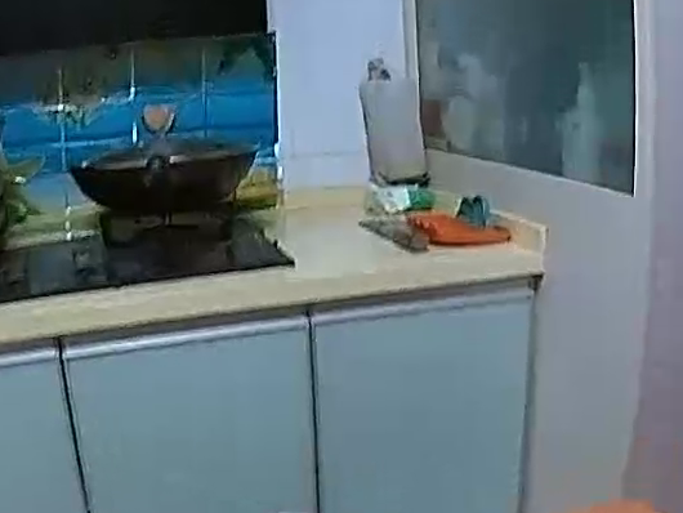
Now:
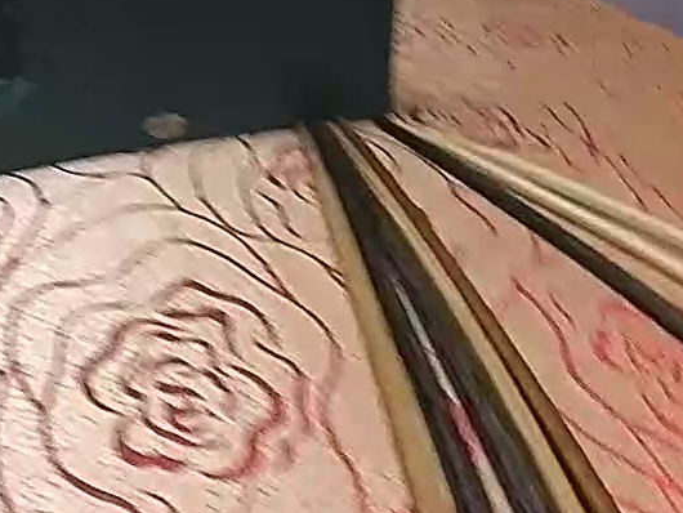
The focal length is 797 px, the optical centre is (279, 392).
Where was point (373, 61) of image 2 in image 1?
out of view
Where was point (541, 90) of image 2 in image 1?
out of view
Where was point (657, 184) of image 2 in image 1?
out of view
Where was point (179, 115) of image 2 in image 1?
out of view
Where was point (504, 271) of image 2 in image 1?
out of view
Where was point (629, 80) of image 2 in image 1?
out of view
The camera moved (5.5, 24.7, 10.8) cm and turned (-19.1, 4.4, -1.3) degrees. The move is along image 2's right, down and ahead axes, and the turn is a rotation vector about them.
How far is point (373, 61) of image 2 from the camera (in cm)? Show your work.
In image 1: out of view, so can't triangulate
Depth by eye ≈ 32.5 cm
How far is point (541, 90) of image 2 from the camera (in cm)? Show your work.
In image 1: out of view, so can't triangulate
Depth by eye ≈ 38.6 cm
